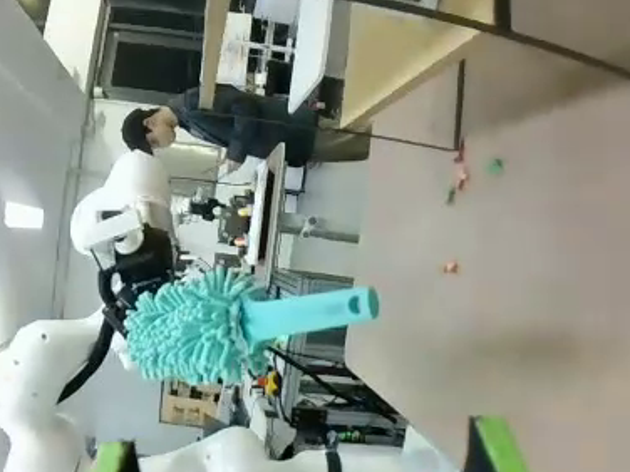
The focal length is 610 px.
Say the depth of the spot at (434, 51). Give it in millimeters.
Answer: 465 millimeters
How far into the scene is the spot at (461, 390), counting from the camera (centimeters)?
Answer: 68.5 centimeters
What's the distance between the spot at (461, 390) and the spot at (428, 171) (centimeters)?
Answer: 33.5 centimeters
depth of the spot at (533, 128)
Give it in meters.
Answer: 0.599 meters
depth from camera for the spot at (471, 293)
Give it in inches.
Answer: 27.4 inches
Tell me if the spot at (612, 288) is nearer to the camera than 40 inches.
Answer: yes
